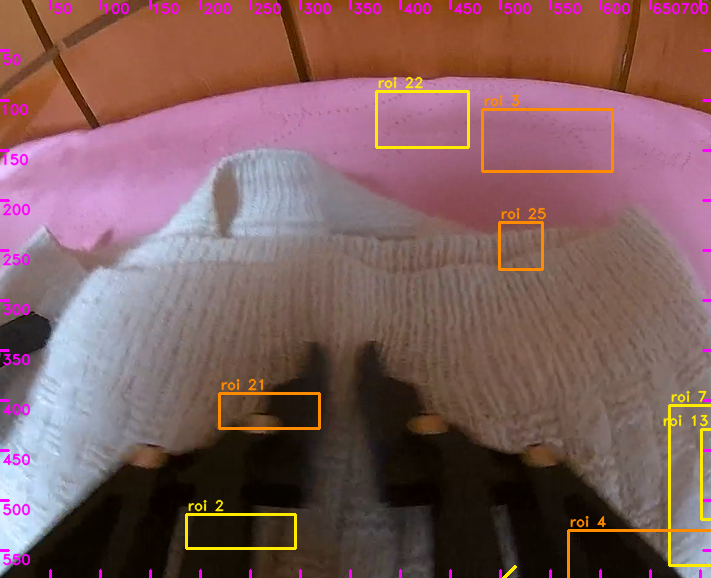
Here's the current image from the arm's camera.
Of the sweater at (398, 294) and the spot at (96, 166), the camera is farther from the spot at (96, 166).
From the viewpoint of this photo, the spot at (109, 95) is 41.6 cm away.
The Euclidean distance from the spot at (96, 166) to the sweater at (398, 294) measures 34.5 cm.
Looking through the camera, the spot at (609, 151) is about 24.4 cm away.
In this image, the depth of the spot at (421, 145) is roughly 27.3 cm.
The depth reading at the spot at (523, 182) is 23.8 cm.
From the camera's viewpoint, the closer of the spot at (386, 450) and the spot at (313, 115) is the spot at (386, 450).
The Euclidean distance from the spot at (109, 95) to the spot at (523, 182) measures 56.4 cm.
